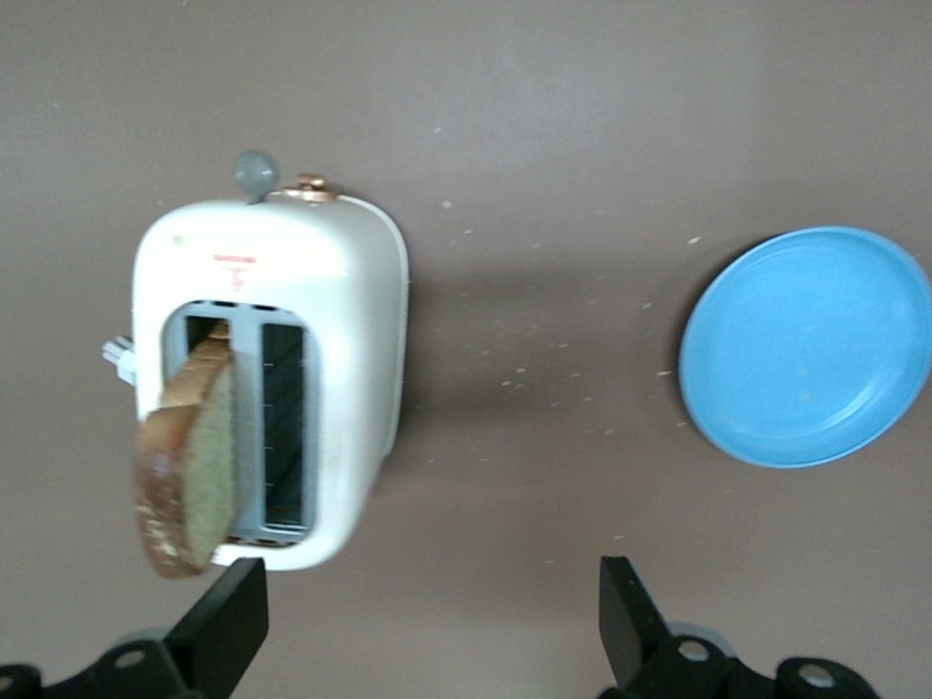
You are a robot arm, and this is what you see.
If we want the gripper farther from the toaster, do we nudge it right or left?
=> Right
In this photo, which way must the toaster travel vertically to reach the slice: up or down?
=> Down
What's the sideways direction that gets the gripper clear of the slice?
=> Right
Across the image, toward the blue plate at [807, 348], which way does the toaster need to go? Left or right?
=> Right
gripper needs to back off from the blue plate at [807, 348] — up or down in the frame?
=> Down
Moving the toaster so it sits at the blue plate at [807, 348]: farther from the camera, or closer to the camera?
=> Farther
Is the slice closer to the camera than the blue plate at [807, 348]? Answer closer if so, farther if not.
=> Closer
